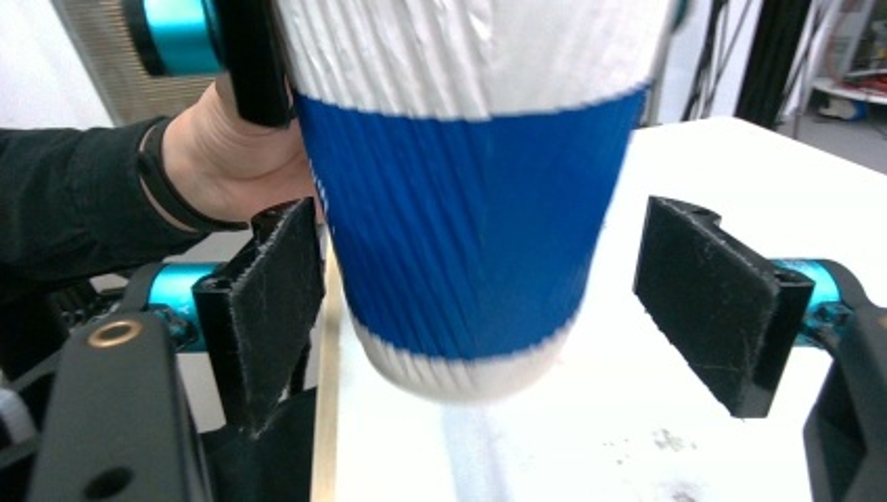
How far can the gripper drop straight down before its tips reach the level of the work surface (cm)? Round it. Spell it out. Fifteen centimetres.
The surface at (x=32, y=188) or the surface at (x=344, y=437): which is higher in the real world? The surface at (x=32, y=188).
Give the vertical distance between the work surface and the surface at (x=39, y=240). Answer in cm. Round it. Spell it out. Ten centimetres.
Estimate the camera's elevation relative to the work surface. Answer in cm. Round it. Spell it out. Twenty-two centimetres.
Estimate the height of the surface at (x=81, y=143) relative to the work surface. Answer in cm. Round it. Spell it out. Fifteen centimetres.
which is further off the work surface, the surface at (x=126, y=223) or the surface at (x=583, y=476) The surface at (x=126, y=223).
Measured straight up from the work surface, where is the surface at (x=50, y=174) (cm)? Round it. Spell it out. Fourteen centimetres.
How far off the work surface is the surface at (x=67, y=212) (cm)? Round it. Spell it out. Twelve centimetres.
